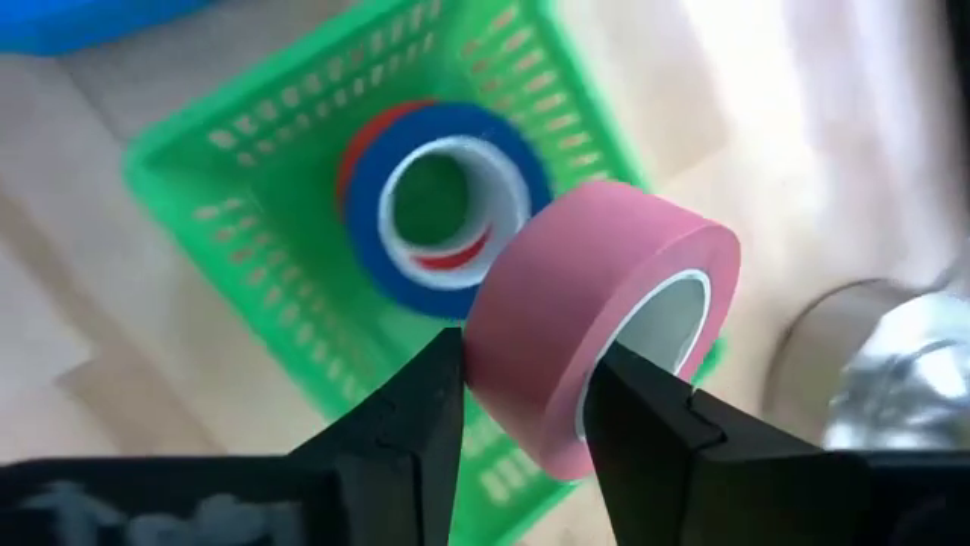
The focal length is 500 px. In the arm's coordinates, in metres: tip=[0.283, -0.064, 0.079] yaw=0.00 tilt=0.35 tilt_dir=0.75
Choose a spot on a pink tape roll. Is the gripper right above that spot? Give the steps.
Pink tape roll: at (603, 311)
Spot straight below the gripper: (531, 354)
Offset right in the picture: about 0.002 m
Offset up in the picture: about 0.016 m
Picture right, in the arm's axes = (cos(yaw), sin(yaw)) = (cos(0.00), sin(0.00)) = (1.000, 0.000)
Picture up, in the arm's axes = (-sin(yaw), cos(yaw)) = (0.000, 1.000)
Move = offset right * picture right + offset up * picture up = 0.002 * (1.000, 0.000) + 0.016 * (0.000, 1.000) = (0.002, 0.016) m
New position = tip + move = (0.283, -0.064) + (0.002, 0.016) = (0.285, -0.048) m
Distance to move = sqrt(0.002^2 + 0.016^2) = 0.016 m
Lined up (within 0.02 m)? 0.016 < 0.02, so yes
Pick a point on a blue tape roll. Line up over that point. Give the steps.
Blue tape roll: at (440, 205)
Spot straight below the gripper: (531, 354)
Offset right in the picture: about -0.005 m
Offset up in the picture: about 0.034 m
Picture right, in the arm's axes = (cos(yaw), sin(yaw)) = (cos(0.00), sin(0.00)) = (1.000, 0.000)
Picture up, in the arm's axes = (-sin(yaw), cos(yaw)) = (0.000, 1.000)
Move = offset right * picture right + offset up * picture up = -0.005 * (1.000, 0.000) + 0.034 * (0.000, 1.000) = (-0.005, 0.034) m
New position = tip + move = (0.283, -0.064) + (-0.005, 0.034) = (0.278, -0.030) m
Distance to move = sqrt((-0.005)^2 + 0.034^2) = 0.034 m
Lined up to begin with (within 0.02 m)? 0.034 >= 0.02, so no
